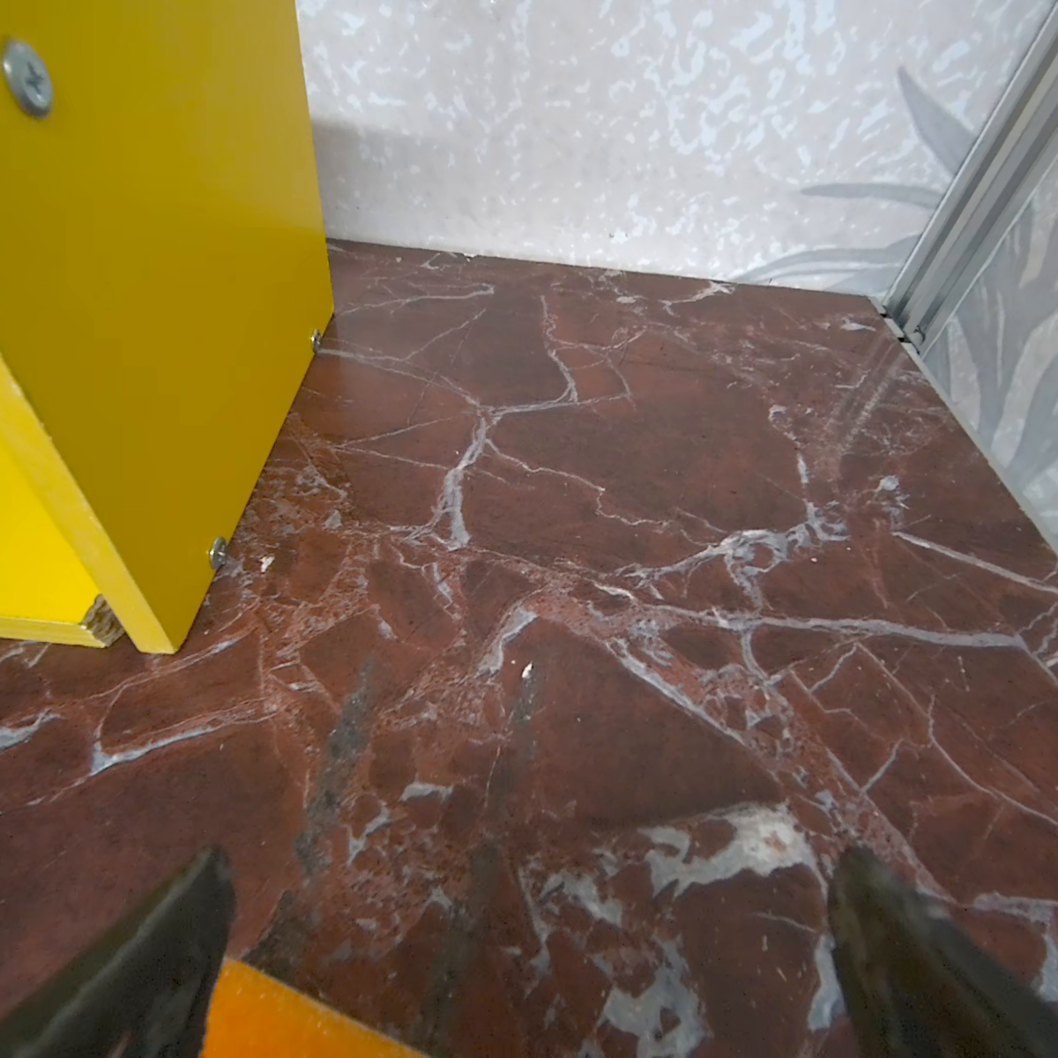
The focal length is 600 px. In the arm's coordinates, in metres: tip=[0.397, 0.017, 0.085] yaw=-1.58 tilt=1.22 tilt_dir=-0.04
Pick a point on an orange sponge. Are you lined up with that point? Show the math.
Orange sponge: at (286, 1017)
Going straight down, the gripper lands at: (486, 968)
Gap right in the image ~ -0.043 m
Gap up in the image ~ -0.011 m
Image right, in the arm's axes = (cos(yaw), sin(yaw)) = (cos(-1.58), sin(-1.58)) = (-0.009, -1.000)
Image up, in the arm's axes = (-sin(yaw), cos(yaw)) = (1.000, -0.009)
Move = gap right * image right + gap up * image up = -0.043 * (-0.009, -1.000) + (-0.011) * (1.000, -0.009) = (-0.011, 0.043) m
Target = tip + move = (0.397, 0.017) + (-0.011, 0.043) = (0.386, 0.060) m
Length of the move = sqrt((-0.011)**2 + 0.043**2) = 0.044 m
Lined up (within 0.02 m)? 0.044 >= 0.02, so no
